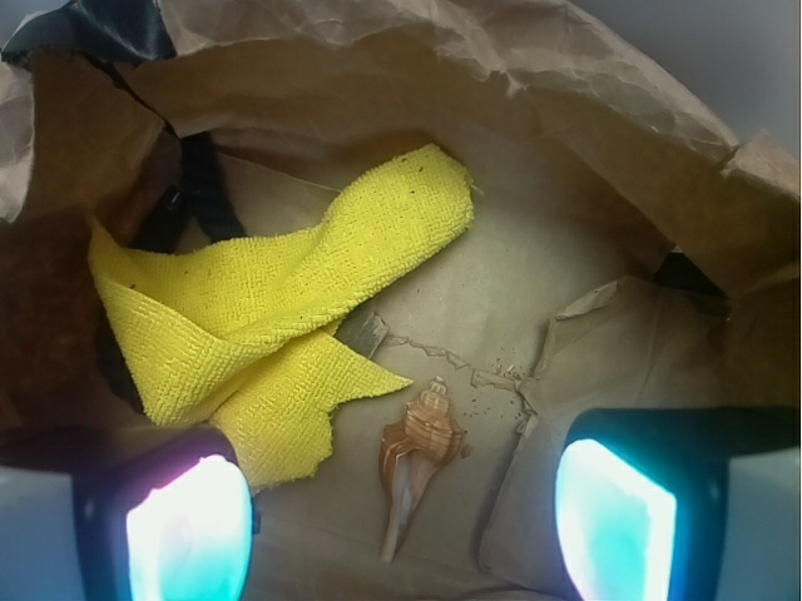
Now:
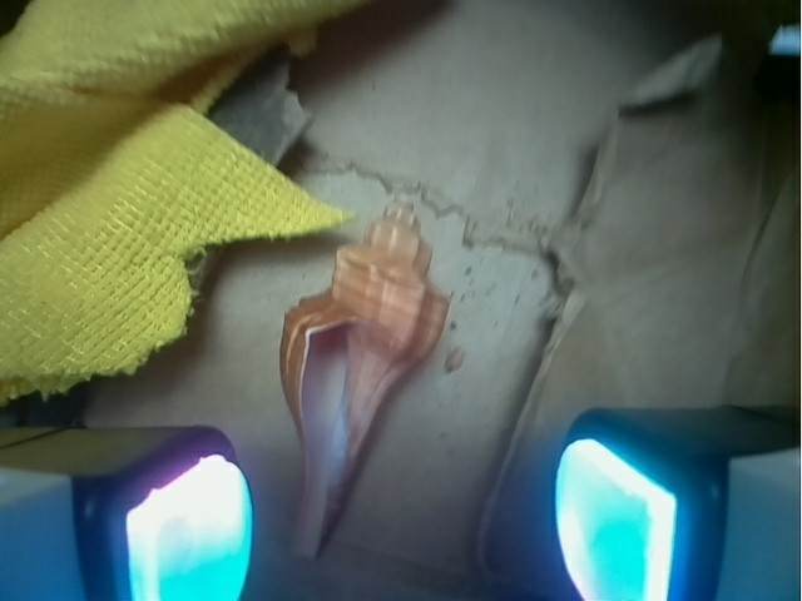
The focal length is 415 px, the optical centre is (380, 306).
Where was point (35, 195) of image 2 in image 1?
[249, 384]
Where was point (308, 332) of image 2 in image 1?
[397, 456]
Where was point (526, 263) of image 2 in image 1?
[507, 395]
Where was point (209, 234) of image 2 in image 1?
[340, 399]
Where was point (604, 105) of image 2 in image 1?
[553, 302]
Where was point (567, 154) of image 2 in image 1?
[529, 335]
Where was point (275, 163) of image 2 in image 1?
[370, 357]
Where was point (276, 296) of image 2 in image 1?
[371, 421]
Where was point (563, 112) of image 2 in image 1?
[528, 309]
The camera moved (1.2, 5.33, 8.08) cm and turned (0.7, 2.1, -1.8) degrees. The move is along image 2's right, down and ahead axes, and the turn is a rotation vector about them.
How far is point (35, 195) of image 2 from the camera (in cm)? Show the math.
Match in image 1: (249, 384)
Lens distortion: too large to triangulate
Depth by eye: about 7.8 cm
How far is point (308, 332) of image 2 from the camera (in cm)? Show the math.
Match in image 1: (397, 456)
Lens distortion: small
With the camera's turn undone = (397, 456) rotated by (-0.7, -2.1, 1.8) degrees = (377, 462)
Disparity in y = 462 - 332 = 130 px
Pixels from centre = 462 - 306 = 156 px
Depth = (focal length * move down - pixels from centre * move ahead) / disparity = (415 * 5.33 - 156 * 8.08) / 130 = (2211.95 - 1260.48) / 130 = 951.47 / 130 = 7.3 cm
